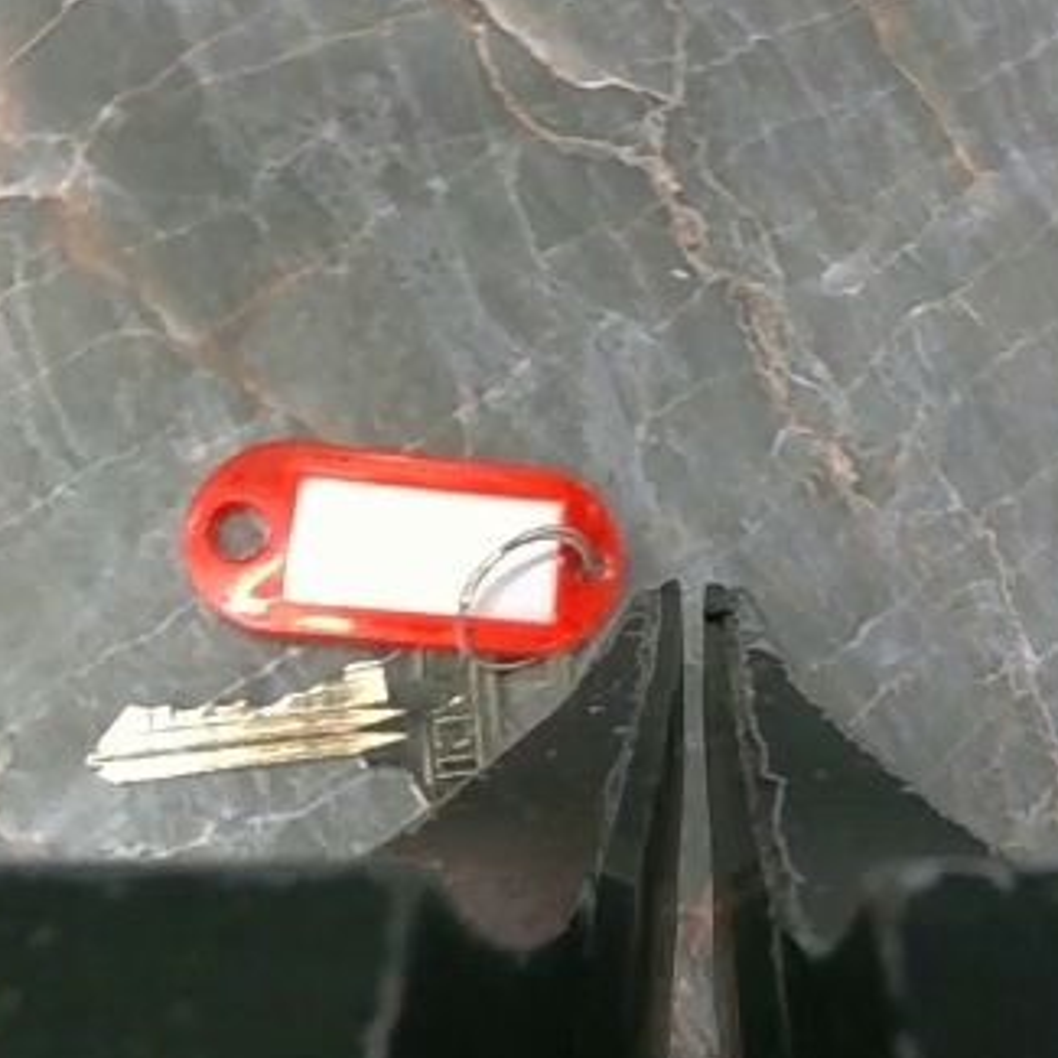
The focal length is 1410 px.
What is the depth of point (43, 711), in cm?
15.1
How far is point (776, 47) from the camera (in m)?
0.18
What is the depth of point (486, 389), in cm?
16.8
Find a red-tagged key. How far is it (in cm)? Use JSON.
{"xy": [343, 538], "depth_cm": 15.7}
